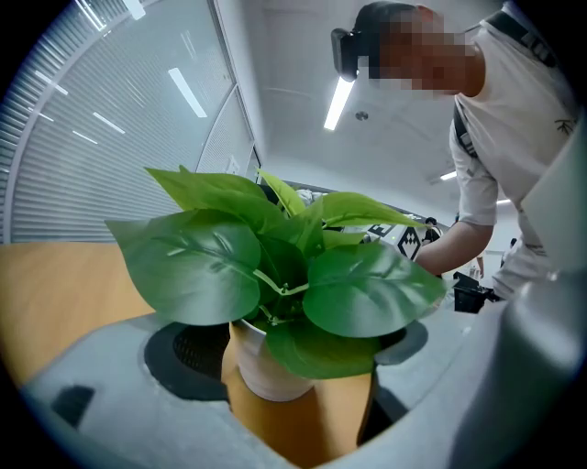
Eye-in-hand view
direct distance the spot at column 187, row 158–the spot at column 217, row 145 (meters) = 0.49
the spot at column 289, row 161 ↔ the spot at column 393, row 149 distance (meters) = 2.61
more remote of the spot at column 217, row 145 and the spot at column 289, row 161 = spot at column 289, row 161
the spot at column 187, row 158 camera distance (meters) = 0.84
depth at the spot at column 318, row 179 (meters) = 3.24
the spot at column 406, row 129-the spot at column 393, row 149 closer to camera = spot at column 406, row 129
